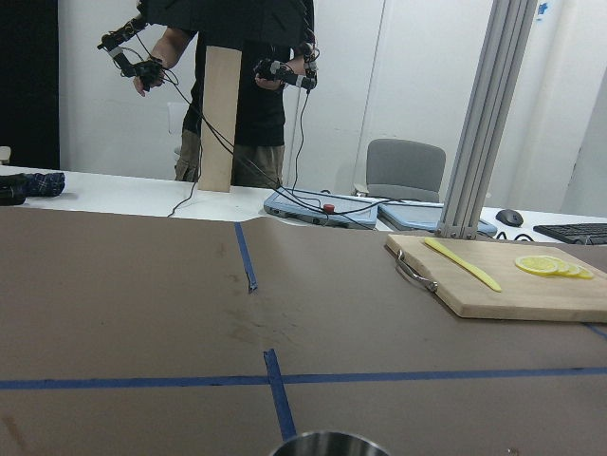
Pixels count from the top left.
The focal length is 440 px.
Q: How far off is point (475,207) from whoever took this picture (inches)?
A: approximately 30.7 in
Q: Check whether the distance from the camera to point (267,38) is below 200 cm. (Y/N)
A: Y
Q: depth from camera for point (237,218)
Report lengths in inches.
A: approximately 42.9 in
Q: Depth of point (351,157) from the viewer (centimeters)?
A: approximately 276.4 cm
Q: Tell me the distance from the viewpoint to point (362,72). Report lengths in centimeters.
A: approximately 259.3 cm
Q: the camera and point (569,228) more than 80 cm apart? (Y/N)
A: Y
